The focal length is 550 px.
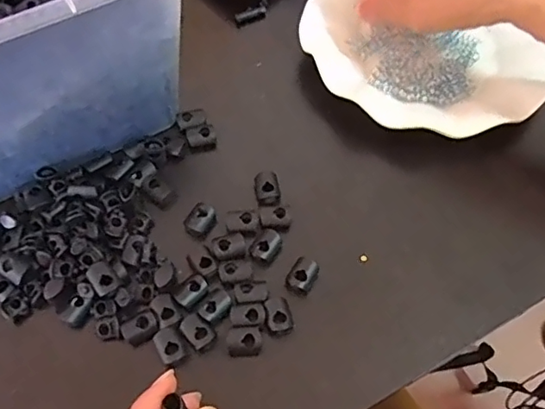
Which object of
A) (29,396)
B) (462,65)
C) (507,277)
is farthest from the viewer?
(462,65)

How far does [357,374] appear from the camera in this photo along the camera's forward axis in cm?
31.6

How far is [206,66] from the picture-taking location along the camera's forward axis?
0.427m

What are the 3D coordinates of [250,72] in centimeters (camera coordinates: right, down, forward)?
(-1.7, -10.4, 43.2)

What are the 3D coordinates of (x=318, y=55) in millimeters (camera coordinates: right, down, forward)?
(33, -107, 396)

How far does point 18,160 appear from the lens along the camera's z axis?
1.091 ft

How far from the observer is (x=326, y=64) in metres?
0.395

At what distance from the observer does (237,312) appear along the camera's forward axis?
1.043 ft

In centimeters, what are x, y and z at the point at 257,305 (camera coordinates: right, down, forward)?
(-0.9, 5.9, 32.1)

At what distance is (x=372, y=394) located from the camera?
0.313m

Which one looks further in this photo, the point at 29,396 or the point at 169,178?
the point at 169,178

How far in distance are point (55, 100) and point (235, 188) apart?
0.127 meters

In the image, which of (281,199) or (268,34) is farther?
(268,34)

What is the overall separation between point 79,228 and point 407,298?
0.679 feet

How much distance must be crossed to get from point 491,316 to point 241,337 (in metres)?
0.151

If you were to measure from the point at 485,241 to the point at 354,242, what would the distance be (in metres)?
0.086

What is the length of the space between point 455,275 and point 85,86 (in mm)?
250

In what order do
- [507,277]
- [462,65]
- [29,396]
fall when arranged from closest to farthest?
1. [29,396]
2. [507,277]
3. [462,65]

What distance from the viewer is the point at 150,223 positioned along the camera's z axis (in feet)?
1.151

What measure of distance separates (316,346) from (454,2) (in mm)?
225

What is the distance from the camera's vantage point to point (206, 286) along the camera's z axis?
32.8 cm

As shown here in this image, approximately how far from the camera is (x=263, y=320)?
31.7cm

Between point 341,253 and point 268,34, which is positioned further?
point 268,34
